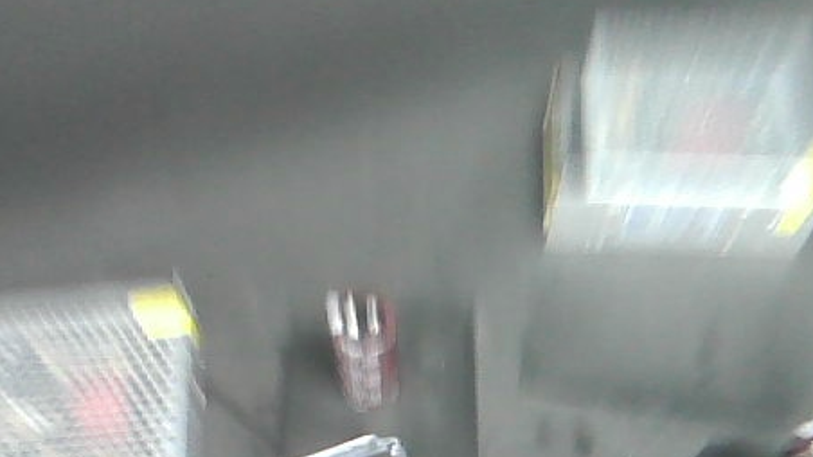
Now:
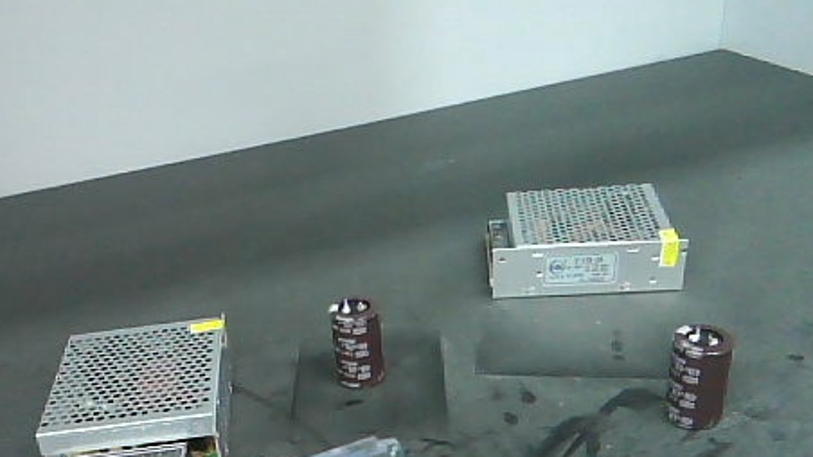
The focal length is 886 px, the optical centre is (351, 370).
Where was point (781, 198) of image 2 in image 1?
out of view
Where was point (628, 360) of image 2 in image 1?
[717, 389]
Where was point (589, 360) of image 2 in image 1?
[665, 384]
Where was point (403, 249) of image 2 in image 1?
[431, 134]
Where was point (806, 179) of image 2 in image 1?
out of view
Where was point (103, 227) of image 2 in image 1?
[34, 50]
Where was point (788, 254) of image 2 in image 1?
out of view
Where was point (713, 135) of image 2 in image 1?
out of view
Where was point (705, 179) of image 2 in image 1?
out of view
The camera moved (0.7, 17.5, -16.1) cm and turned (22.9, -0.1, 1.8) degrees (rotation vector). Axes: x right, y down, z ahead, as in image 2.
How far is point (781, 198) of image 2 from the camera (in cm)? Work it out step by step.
In image 1: out of view, so can't triangulate
Depth by eye: about 72.1 cm
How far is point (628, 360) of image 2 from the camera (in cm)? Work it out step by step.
In image 1: (717, 389)
Lens distortion: small
Corrected for the turn = (717, 389) rotated by (-22.9, 0.1, -1.8) degrees = (759, 754)
Parallax in y = 754 - 360 = 394 px
Pixels from centre = 754 - 370 = 384 px
Depth = (focal length * move down - pixels from centre * move ahead) / parallax = (886 * 17.5 - 384 * (-16.1)) / 394 = (15505 - (-6182.4)) / 394 = 21687.4 / 394 = 55.0 cm
